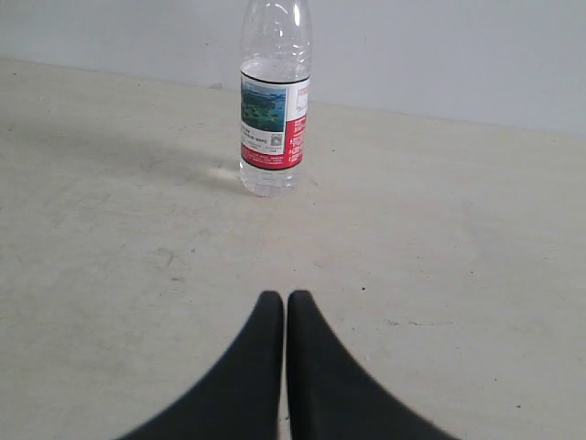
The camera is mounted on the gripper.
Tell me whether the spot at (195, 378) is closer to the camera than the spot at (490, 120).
yes
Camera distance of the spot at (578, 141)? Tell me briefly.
Close to 25 inches.
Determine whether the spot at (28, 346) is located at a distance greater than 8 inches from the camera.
yes
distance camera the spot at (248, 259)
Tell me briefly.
I'd estimate 15 inches.
